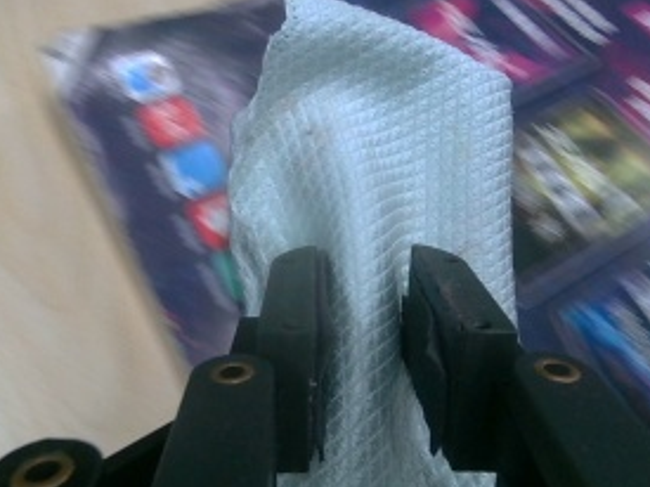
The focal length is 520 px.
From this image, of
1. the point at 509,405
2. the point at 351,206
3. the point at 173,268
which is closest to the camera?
the point at 509,405

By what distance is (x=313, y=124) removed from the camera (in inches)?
3.90

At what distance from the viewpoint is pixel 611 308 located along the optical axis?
0.122 metres

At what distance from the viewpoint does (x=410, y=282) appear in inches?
3.52

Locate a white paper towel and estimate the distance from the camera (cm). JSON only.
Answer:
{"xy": [372, 159], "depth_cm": 9.9}

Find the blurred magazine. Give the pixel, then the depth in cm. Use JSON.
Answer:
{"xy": [644, 150], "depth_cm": 14.2}

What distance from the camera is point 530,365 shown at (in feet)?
0.221

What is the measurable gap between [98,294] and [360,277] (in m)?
0.067

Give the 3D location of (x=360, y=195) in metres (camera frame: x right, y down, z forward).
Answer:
(0.006, -0.009, 0.094)

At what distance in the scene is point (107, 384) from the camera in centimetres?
11.2

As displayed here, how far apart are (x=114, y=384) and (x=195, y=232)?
0.124 ft

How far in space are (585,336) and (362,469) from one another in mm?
66

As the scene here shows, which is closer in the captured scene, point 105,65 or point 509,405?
point 509,405

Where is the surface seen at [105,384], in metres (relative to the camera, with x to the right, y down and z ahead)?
(-0.049, 0.031, 0.112)

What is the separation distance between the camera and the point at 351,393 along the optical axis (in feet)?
0.282

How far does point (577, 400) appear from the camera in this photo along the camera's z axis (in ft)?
0.198

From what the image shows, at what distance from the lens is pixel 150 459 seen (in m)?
0.062

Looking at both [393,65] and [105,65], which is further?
[105,65]
